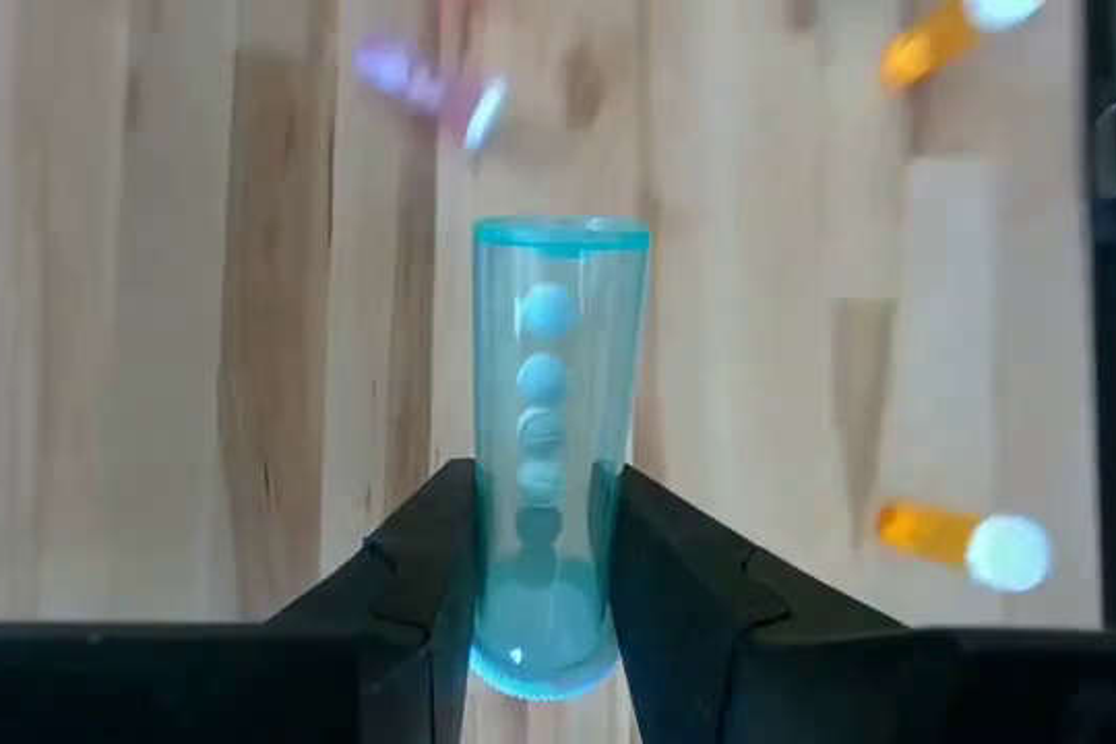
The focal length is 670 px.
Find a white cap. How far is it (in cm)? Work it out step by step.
Position in the image: (1009, 550)
Endpoints: (1008, 515), (1008, 592)
Span in the image = 592 - 515 = 77 px
Real span ~ 2.8 cm
Distance = focal length * real span / span in the image = 670 * 2.8 / 77 = 24.4 cm
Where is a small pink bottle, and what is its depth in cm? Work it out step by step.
Position in the image: (463, 100)
Endpoints: (363, 42), (496, 122)
Span in the image = sqrt((496 - 363)**2 + (122 - 42)**2) = 155 px
Real span ~ 6.8 cm
Distance = focal length * real span / span in the image = 670 * 6.8 / 155 = 29.4 cm
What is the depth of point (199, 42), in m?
0.28
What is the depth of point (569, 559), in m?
0.09
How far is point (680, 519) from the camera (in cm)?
8.3
